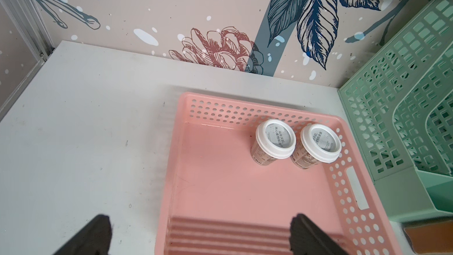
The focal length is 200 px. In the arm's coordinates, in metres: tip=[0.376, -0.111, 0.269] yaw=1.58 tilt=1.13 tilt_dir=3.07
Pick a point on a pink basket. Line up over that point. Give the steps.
Pink basket: pixel (232, 203)
Spot straight below the gripper: (173, 254)
Error right in the image ≈ 0.100 m
Error up in the image ≈ 0.072 m
Image right, in the arm's axes = (cos(yaw), sin(yaw)) = (cos(1.58), sin(1.58)) = (-0.009, 1.000)
Image up, in the arm's axes = (-sin(yaw), cos(yaw)) = (-1.000, -0.009)
Move = error right * image right + error up * image up = 0.100 * (-0.009, 1.000) + 0.072 * (-1.000, -0.009) = (-0.073, 0.099) m
New position = tip + move = (0.376, -0.111) + (-0.073, 0.099) = (0.303, -0.012) m
Length of the move = sqrt((-0.073)^2 + 0.099^2) = 0.123 m
Lined up already (within 0.02 m)? 0.123 >= 0.02, so no
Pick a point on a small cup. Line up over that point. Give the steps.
Small cup: pixel (274, 138)
Spot straight below the gripper: (173, 254)
Error right in the image ≈ 0.170 m
Error up in the image ≈ 0.163 m
Image right, in the arm's axes = (cos(yaw), sin(yaw)) = (cos(1.58), sin(1.58)) = (-0.009, 1.000)
Image up, in the arm's axes = (-sin(yaw), cos(yaw)) = (-1.000, -0.009)
Move = error right * image right + error up * image up = 0.170 * (-0.009, 1.000) + 0.163 * (-1.000, -0.009) = (-0.165, 0.169) m
New position = tip + move = (0.376, -0.111) + (-0.165, 0.169) = (0.211, 0.058) m
Length of the move = sqrt((-0.165)^2 + 0.169^2) = 0.236 m
Lined up already (within 0.02 m)? 0.236 >= 0.02, so no
